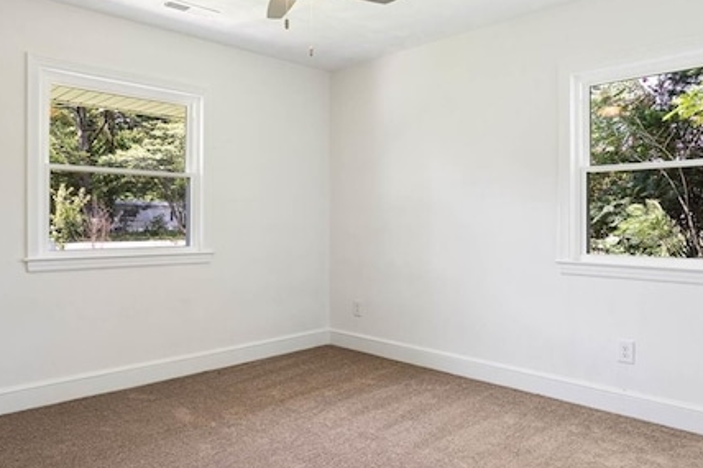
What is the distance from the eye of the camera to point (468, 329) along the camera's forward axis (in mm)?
4306

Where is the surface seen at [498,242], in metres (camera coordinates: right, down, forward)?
(1.07, 0.06, 4.14)

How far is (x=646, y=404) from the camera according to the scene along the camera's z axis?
11.3 ft

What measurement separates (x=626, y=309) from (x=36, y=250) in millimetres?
3729

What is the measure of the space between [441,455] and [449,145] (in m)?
2.43

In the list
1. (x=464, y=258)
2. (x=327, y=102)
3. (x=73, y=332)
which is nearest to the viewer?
(x=73, y=332)

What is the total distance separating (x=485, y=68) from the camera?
418 centimetres

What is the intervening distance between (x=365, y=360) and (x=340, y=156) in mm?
1887

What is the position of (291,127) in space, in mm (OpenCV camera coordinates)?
(-553, -967, 4965)

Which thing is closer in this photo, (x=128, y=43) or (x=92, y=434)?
(x=92, y=434)

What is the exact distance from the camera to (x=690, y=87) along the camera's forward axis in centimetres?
339

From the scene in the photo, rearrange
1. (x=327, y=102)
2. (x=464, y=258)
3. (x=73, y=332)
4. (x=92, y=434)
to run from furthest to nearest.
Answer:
(x=327, y=102), (x=464, y=258), (x=73, y=332), (x=92, y=434)

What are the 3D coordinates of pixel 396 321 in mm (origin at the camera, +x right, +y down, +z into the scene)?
(378, 752, 4791)

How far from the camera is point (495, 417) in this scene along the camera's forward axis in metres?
3.42

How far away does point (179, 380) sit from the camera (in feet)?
13.2

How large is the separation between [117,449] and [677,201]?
3492 mm

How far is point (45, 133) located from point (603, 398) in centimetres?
396

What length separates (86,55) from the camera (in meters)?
3.59

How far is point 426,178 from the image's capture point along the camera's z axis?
15.0ft

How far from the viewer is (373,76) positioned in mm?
4913

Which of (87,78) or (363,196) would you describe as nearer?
(87,78)

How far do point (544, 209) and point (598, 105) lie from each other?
0.74m
